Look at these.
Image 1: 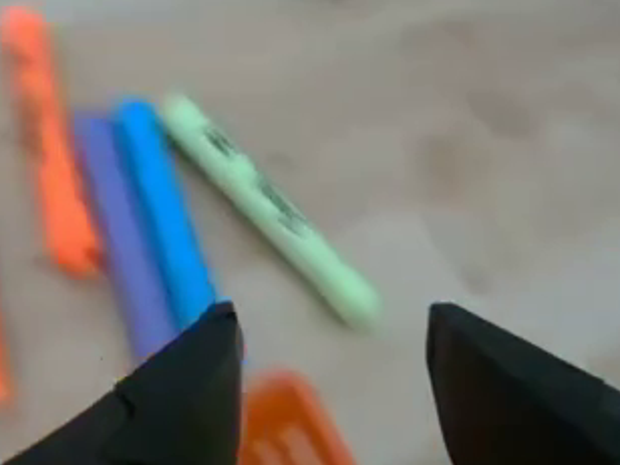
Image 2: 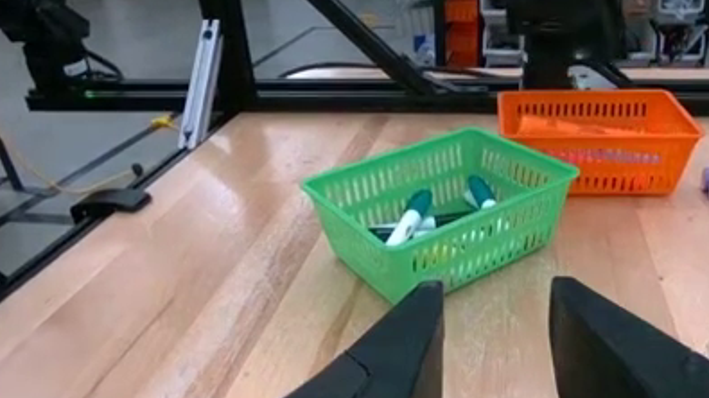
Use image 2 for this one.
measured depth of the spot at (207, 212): 0.49 m
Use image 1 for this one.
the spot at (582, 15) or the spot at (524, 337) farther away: the spot at (582, 15)
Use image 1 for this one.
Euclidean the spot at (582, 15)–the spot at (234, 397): 0.40 m
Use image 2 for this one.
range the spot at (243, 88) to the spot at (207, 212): 0.24 m
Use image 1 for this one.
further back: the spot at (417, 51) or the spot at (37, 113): the spot at (417, 51)
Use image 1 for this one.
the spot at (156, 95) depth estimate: 0.29 m
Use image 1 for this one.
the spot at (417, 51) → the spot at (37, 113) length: 0.20 m
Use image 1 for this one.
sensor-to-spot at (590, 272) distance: 0.32 m
